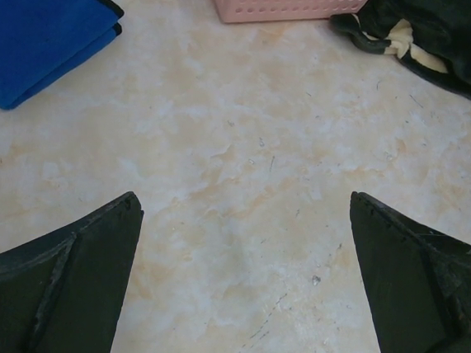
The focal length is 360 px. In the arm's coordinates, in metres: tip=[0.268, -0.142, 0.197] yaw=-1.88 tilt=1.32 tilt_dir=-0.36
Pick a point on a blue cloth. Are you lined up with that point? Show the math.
Blue cloth: pixel (4, 16)
Going straight down, the gripper lands at: (196, 266)
Error right in the image ≈ -0.198 m
Error up in the image ≈ 0.214 m
Image right, in the arm's axes = (cos(yaw), sin(yaw)) = (cos(-1.88), sin(-1.88)) = (-0.304, -0.953)
Image up, in the arm's axes = (-sin(yaw), cos(yaw)) = (0.953, -0.304)
Move = error right × image right + error up × image up = -0.198 × (-0.304, -0.953) + 0.214 × (0.953, -0.304) = (0.264, 0.124) m
Target = tip + move = (0.268, -0.142) + (0.264, 0.124) = (0.532, -0.018) m
Length of the move = √(0.264² + 0.124²) = 0.292 m
Lined up (within 0.02 m)? 0.292 ≥ 0.02, so no
